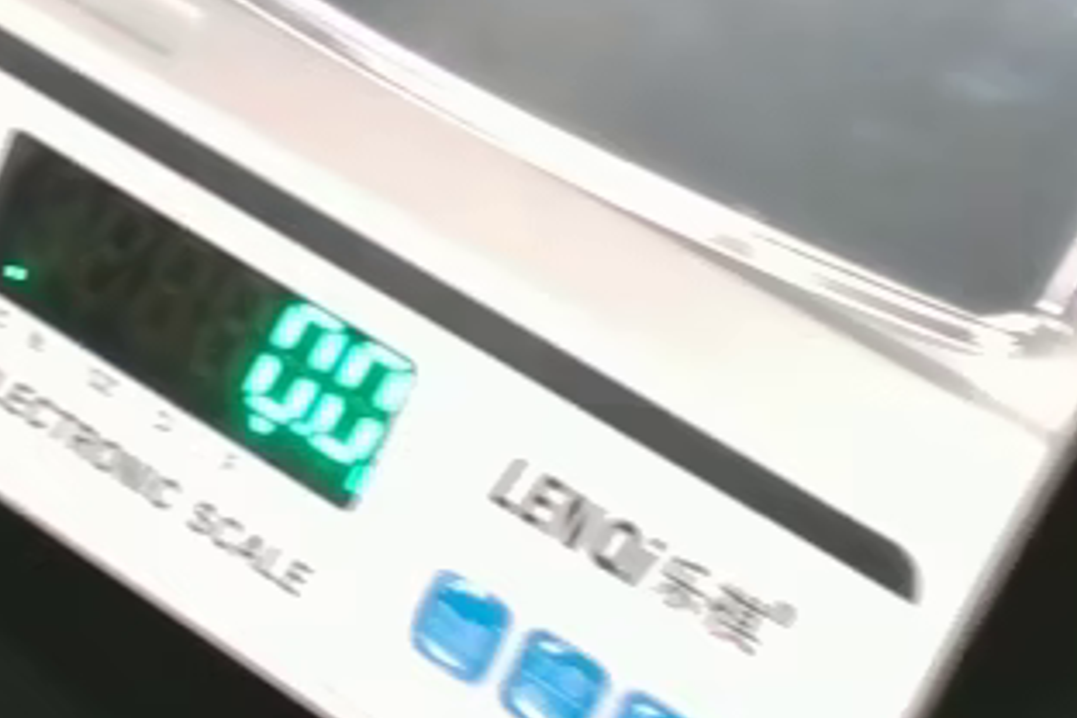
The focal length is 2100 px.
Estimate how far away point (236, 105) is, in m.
0.32
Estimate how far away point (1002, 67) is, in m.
0.29
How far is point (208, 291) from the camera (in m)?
0.32
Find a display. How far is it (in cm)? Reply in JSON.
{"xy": [77, 253], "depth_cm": 33.0}
